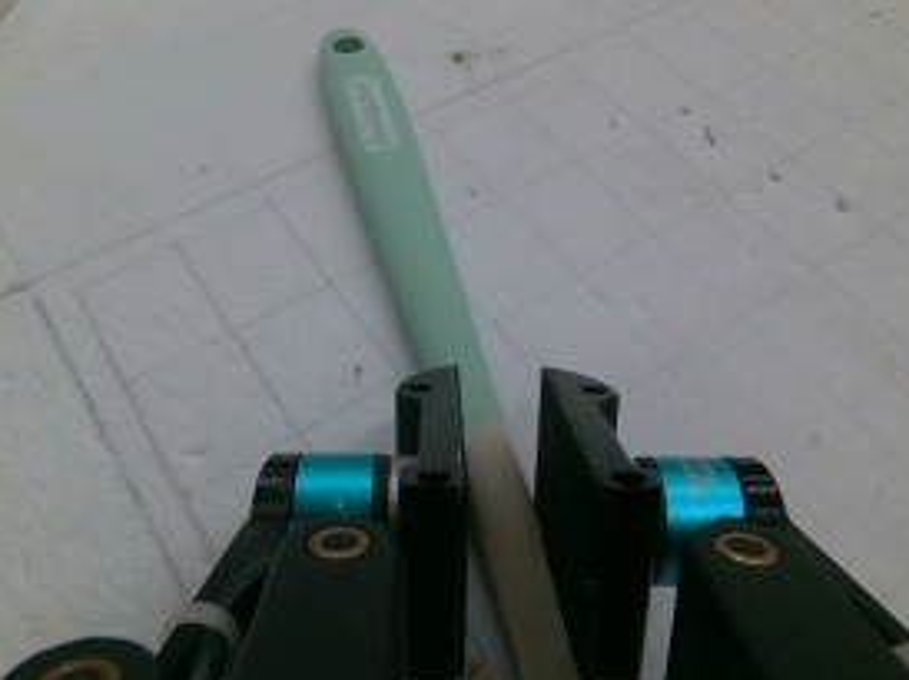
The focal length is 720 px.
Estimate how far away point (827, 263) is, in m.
0.138
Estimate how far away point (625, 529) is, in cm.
7.3
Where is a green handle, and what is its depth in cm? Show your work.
Pixel: (379, 150)
Edges: (373, 241), (439, 219)
Apparent size = √((439 − 373)² + (241 − 219)²) = 70 px
Physical size ≈ 1.3 cm
Depth = focal length × physical size / apparent size = 720 × 1.3 / 70 = 13.4 cm
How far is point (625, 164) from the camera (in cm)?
15.0
